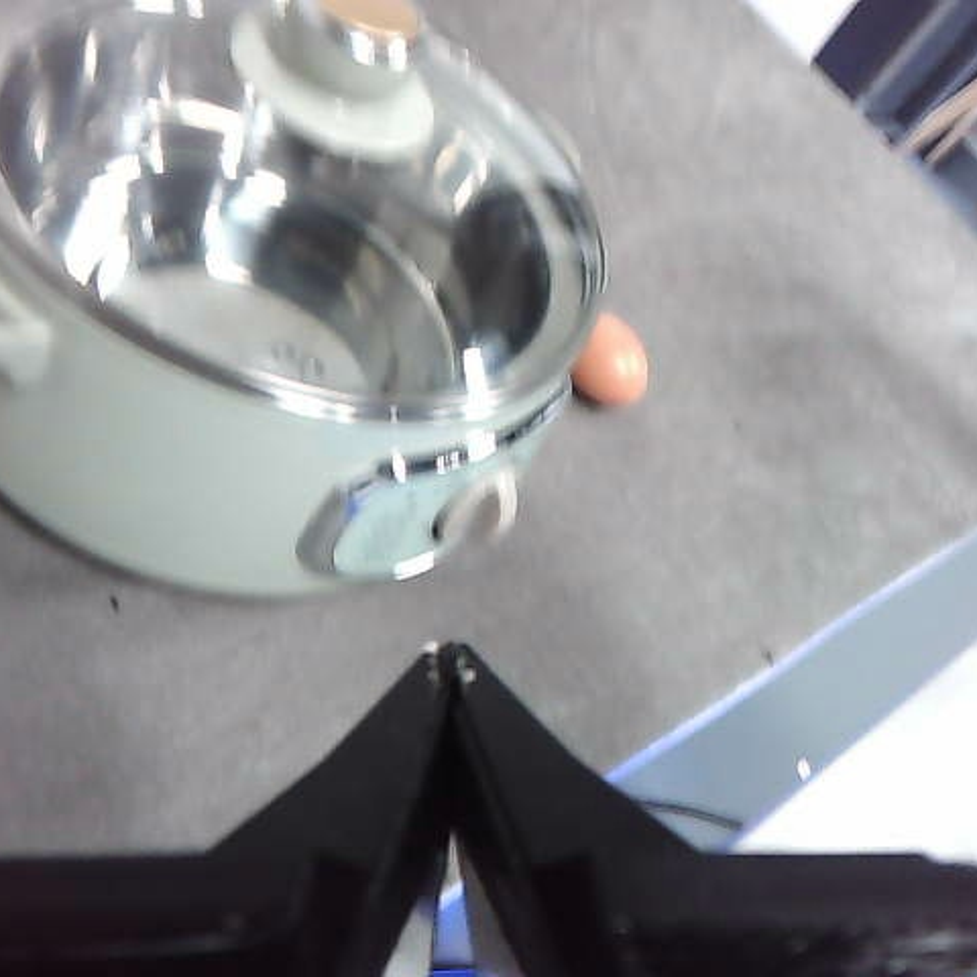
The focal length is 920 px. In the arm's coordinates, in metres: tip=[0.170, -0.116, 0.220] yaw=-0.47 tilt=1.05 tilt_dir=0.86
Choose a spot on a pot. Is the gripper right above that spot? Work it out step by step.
Pot: at (167, 428)
Going straight down, the gripper lands at: (184, 964)
Offset right in the picture ~ -0.044 m
Offset up in the picture ~ 0.120 m
Picture right, in the arm's axes = (cos(yaw), sin(yaw)) = (cos(-0.47), sin(-0.47)) = (0.892, -0.453)
Picture up, in the arm's axes = (-sin(yaw), cos(yaw)) = (0.453, 0.892)
Move = offset right * picture right + offset up * picture up = -0.044 * (0.892, -0.453) + 0.120 * (0.453, 0.892) = (0.015, 0.127) m
Goal = tip + move = (0.170, -0.116) + (0.015, 0.127) = (0.185, 0.011) m
Distance to move = sqrt(0.015**2 + 0.127**2) = 0.128 m
Lined up (within 0.02 m)? 0.128 >= 0.02, so no
